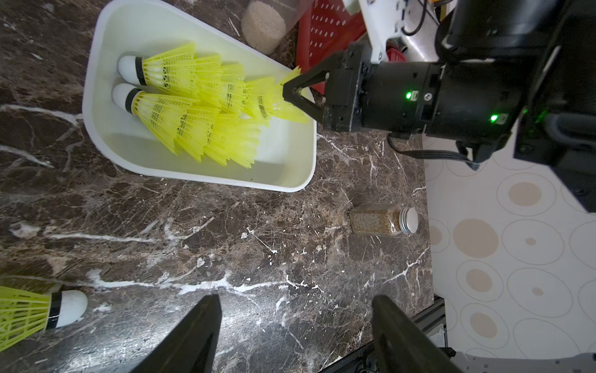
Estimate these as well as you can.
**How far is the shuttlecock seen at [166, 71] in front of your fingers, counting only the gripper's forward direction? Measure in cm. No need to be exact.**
around 19 cm

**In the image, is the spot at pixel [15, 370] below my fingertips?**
yes

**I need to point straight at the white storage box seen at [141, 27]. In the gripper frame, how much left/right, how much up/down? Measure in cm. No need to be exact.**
15 cm left and 13 cm up

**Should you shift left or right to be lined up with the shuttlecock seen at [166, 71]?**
left

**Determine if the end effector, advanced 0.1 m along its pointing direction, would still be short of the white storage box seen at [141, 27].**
yes

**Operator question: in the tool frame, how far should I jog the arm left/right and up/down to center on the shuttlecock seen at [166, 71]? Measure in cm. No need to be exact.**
14 cm left and 9 cm up

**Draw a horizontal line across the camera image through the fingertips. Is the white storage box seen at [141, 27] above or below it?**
above

